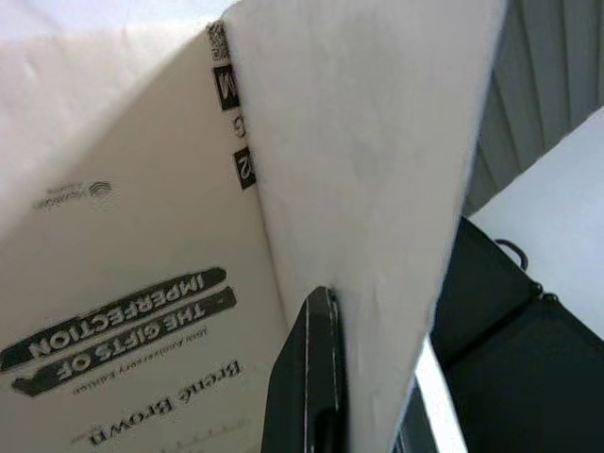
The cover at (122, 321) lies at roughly 13.8 cm from the camera.
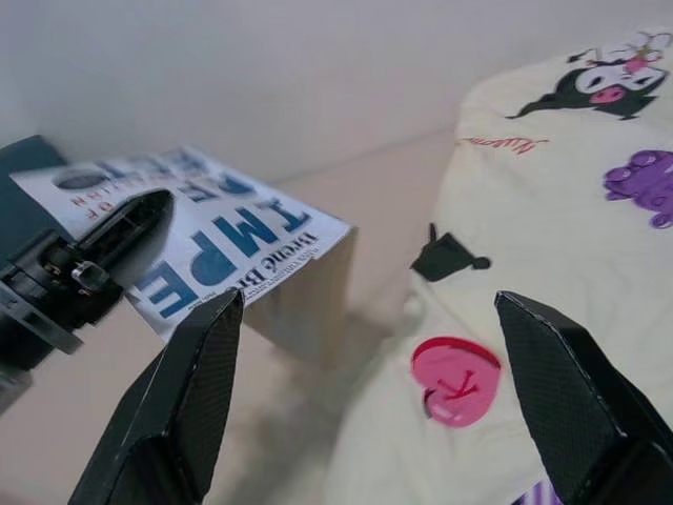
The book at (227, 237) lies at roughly 28.5 cm from the camera.
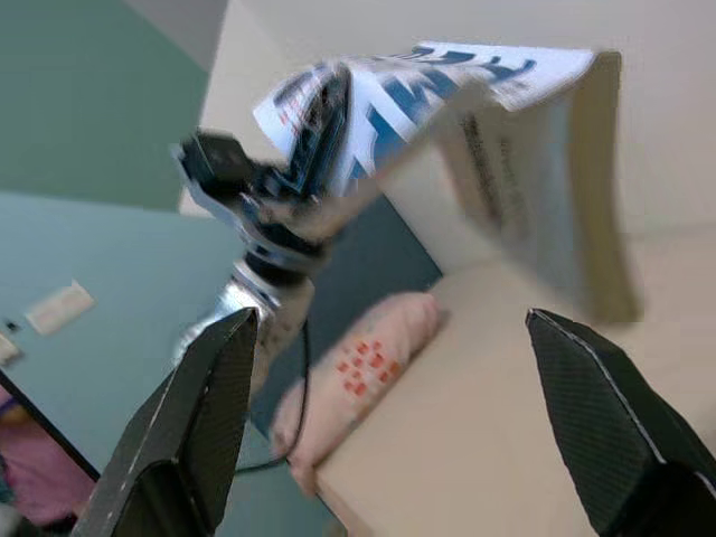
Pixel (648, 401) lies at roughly 7.5 cm from the camera.
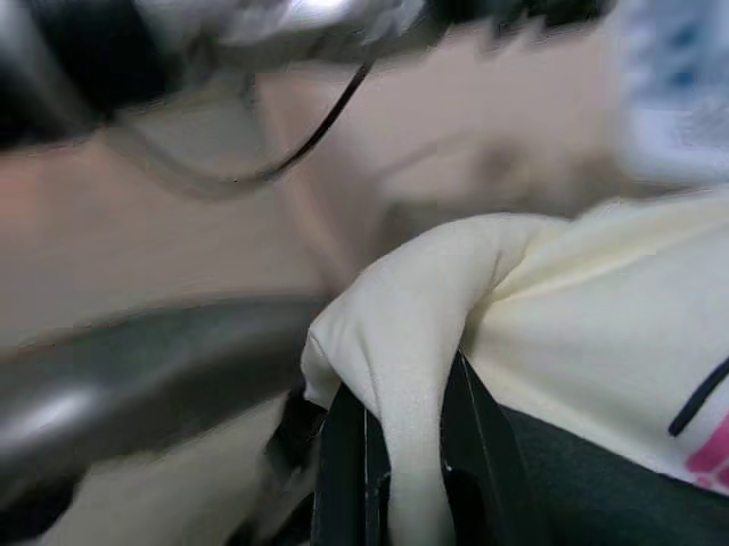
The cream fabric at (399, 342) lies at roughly 7.6 cm from the camera.
